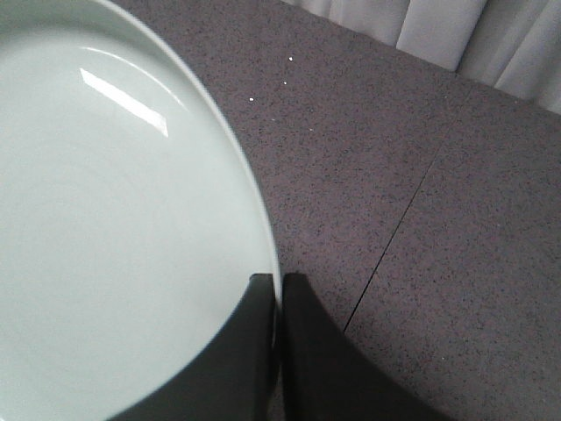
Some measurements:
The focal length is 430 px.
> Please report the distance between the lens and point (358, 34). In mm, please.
Around 677 millimetres.
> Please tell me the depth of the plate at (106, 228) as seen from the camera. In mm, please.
I'd say 148 millimetres.
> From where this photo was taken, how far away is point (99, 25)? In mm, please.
It's roughly 135 millimetres from the lens.
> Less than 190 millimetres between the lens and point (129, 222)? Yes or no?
yes
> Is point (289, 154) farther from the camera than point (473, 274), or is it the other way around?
Point (289, 154).
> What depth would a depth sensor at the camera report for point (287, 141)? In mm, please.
Close to 568 millimetres.
